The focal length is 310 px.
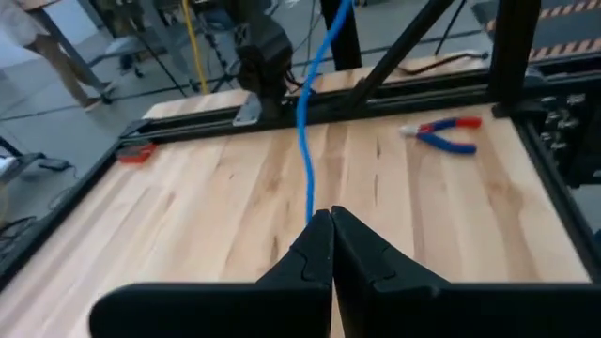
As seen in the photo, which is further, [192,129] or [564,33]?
[564,33]

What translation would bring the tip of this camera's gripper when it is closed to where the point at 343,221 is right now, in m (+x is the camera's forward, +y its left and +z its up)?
(-0.019, -0.002, 0.004)

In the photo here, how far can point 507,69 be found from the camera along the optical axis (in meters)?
0.40

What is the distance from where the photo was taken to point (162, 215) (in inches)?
18.20

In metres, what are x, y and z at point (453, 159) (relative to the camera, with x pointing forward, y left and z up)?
(0.389, -0.193, 0.016)

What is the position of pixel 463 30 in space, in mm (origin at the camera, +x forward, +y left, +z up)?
(2157, -1149, 1012)

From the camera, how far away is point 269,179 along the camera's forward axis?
45.6 centimetres

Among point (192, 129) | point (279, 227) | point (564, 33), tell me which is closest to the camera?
point (279, 227)

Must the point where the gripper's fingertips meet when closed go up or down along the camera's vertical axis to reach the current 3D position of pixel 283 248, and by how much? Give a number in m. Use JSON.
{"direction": "down", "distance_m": 0.072}

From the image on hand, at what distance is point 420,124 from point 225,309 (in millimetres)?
465

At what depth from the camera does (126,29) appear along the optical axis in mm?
3012

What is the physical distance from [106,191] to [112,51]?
2901 mm

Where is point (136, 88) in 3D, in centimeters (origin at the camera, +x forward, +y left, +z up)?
(306.4, 168.6, 84.3)

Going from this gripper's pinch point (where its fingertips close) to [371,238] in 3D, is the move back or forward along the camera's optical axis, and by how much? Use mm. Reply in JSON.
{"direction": "back", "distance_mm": 30}

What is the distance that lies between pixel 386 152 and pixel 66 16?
4.27 metres

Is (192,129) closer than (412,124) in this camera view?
No

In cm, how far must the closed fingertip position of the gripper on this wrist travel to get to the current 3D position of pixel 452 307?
7.5

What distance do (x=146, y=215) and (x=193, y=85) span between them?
2.39m

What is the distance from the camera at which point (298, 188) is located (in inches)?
16.79

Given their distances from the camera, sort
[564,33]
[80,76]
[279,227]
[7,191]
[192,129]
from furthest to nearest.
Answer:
1. [80,76]
2. [7,191]
3. [564,33]
4. [192,129]
5. [279,227]

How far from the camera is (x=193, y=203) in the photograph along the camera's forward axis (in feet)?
1.52

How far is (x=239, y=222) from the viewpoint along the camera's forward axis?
41.0 centimetres

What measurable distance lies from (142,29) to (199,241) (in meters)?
3.27

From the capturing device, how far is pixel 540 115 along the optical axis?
1.320ft

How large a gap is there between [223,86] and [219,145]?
2.05 metres

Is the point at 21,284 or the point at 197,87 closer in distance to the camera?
the point at 21,284

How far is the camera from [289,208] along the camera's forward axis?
1.327ft
